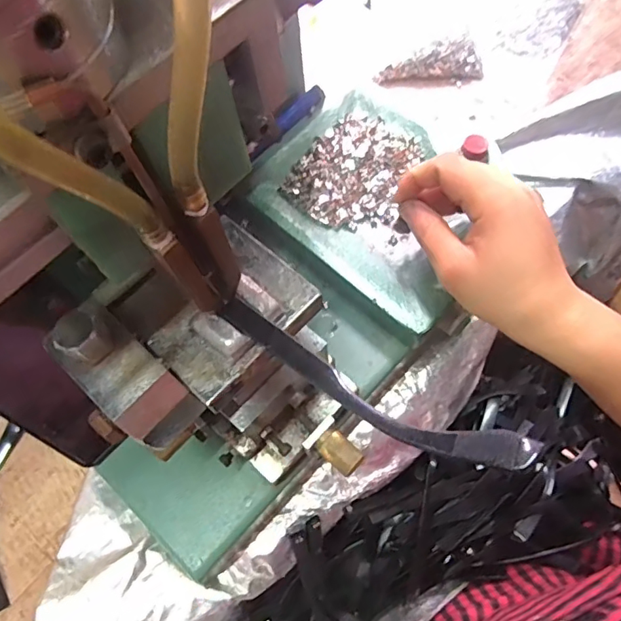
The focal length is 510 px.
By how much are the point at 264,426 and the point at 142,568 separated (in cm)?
16.2

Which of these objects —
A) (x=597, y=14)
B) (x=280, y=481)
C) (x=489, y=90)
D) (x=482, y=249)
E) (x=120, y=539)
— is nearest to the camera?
(x=482, y=249)

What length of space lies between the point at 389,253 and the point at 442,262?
0.086 metres

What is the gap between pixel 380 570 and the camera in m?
0.453

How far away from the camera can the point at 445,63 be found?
0.594 m

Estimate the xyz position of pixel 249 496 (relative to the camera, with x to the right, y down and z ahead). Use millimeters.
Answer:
(-42, 131, 357)

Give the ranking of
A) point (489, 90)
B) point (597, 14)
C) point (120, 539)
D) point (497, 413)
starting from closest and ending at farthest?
point (120, 539) → point (497, 413) → point (489, 90) → point (597, 14)

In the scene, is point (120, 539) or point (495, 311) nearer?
point (495, 311)

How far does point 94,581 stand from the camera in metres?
0.369

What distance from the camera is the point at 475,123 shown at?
57.4 centimetres

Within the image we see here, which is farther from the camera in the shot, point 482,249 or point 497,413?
point 497,413

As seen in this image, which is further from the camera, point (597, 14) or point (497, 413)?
point (597, 14)

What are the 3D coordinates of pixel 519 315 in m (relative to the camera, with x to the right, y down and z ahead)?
(0.132, 0.003, 0.321)

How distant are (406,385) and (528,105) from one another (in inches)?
15.19

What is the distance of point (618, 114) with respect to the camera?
0.537m

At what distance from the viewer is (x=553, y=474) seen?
48.1 cm

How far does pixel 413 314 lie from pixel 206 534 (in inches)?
8.28

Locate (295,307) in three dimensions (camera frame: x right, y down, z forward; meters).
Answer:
(-0.007, -0.001, 0.246)

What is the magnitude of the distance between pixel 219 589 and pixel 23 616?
155 mm

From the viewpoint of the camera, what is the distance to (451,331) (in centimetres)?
42.9

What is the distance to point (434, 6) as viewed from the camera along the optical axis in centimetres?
65.4

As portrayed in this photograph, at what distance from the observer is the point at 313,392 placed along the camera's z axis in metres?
0.351

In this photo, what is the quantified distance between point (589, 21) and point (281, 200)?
57.3 centimetres
